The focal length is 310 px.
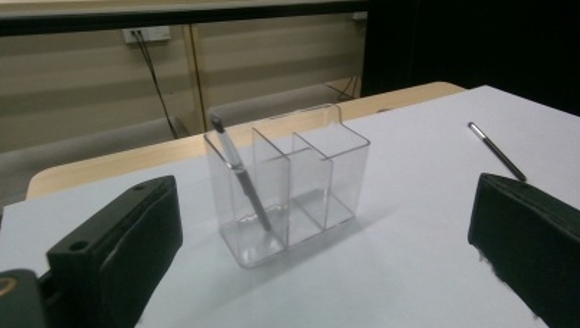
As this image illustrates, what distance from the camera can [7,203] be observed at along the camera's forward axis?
132.7 cm

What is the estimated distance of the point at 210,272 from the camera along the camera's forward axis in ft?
0.843

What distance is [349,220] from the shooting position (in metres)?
0.310

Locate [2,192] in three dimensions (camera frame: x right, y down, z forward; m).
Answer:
(-1.213, 0.119, 1.324)

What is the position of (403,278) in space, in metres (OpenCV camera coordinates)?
(0.094, 0.095, 0.254)

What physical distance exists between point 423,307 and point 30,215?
370 mm

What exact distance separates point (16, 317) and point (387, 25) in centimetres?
152.6

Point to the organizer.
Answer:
(305, 181)

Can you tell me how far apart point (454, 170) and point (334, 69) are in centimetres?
158.0

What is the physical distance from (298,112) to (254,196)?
0.324ft

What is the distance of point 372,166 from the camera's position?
0.391m

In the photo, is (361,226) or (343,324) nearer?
(343,324)

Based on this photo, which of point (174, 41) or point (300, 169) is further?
point (174, 41)

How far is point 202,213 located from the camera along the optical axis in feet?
1.032

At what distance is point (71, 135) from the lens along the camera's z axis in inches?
49.84

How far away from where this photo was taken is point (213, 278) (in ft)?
0.826

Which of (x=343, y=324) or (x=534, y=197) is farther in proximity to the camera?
(x=343, y=324)

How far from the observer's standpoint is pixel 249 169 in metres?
0.208
